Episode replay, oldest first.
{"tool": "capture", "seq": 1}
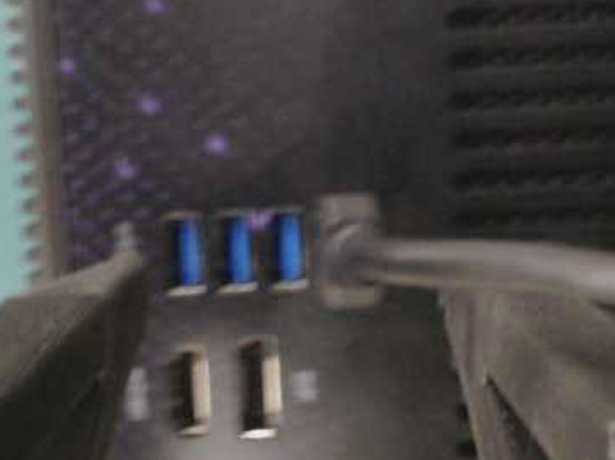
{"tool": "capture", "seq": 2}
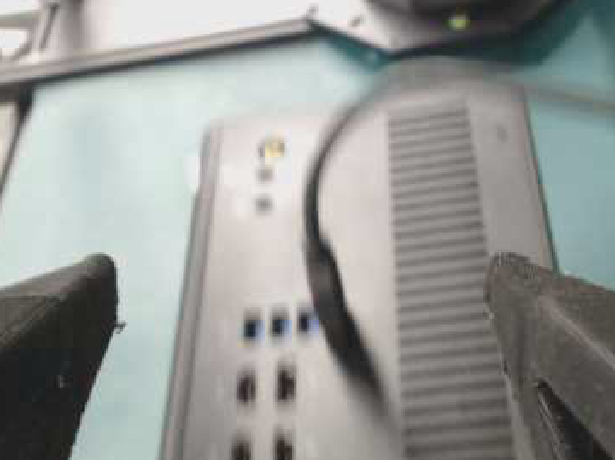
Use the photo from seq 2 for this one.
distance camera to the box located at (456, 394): 307 mm
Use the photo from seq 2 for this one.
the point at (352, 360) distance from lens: 323 mm
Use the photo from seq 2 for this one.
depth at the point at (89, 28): 868 mm
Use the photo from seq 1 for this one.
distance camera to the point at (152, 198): 191 mm
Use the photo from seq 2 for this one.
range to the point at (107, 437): 577 mm
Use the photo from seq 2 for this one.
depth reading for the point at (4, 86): 819 mm
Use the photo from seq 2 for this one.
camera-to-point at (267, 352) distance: 333 mm
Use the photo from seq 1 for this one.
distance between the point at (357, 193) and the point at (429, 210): 13 mm
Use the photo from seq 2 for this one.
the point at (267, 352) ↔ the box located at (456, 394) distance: 60 mm
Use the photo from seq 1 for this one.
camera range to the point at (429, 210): 190 mm
